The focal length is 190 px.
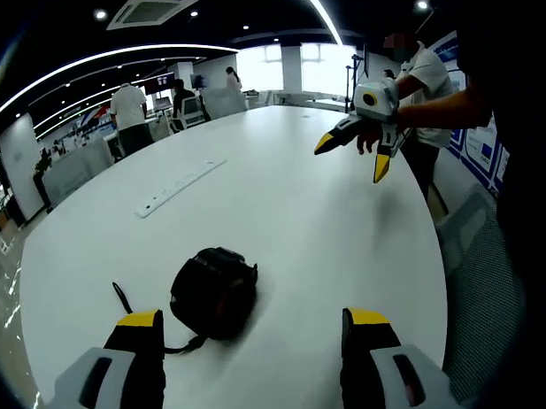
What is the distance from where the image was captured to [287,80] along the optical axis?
4872mm

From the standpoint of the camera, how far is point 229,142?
68.2cm

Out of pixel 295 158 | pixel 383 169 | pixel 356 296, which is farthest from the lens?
pixel 295 158

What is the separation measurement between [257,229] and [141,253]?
8.08 inches

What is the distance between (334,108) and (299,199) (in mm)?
3431

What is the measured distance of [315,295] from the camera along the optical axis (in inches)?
8.07

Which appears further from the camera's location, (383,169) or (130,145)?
(130,145)

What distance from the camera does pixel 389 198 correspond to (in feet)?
1.235

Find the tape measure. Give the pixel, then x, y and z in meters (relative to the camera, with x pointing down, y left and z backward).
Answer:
(214, 290), at (0.066, 0.045, -0.129)

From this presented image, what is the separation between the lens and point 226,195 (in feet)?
1.260

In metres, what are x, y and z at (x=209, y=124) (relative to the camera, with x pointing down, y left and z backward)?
(-0.506, 0.386, -1.049)

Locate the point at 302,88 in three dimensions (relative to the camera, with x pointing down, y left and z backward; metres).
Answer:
(-3.491, -0.923, -4.853)

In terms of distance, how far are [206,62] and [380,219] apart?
25.014 ft

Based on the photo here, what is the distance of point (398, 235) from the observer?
0.282 meters

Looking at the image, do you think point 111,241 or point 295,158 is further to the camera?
point 295,158

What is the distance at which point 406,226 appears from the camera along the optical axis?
11.88 inches

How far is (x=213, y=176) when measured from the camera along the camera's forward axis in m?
0.457

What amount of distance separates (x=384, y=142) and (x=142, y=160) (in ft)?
2.671
